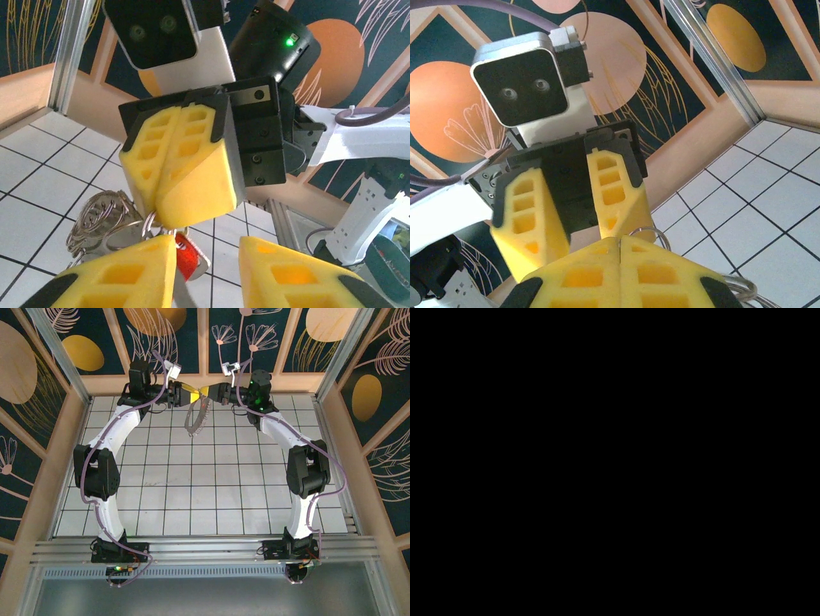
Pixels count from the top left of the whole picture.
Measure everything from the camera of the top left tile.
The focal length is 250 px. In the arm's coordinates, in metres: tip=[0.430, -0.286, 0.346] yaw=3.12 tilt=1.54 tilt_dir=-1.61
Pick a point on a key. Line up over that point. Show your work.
Key: at (186, 255)
Where the gripper would land: (189, 273)
Error right in the image ≈ -0.001 m
Error up in the image ≈ 0.010 m
Image right, in the arm's axes = (cos(yaw), sin(yaw)) = (cos(3.12), sin(3.12)) = (-1.000, 0.022)
Image up, in the arm's axes = (-sin(yaw), cos(yaw)) = (-0.022, -1.000)
Move = error right × image right + error up × image up = -0.001 × (-1.000, 0.022) + 0.010 × (-0.022, -1.000) = (0.001, -0.010) m
New position = tip + move = (0.430, -0.286) + (0.001, -0.010) = (0.431, -0.296) m
Distance to move = √(0.001² + (-0.010)²) = 0.010 m
Lined up before the move (within 0.02 m)? 0.010 < 0.02, so yes
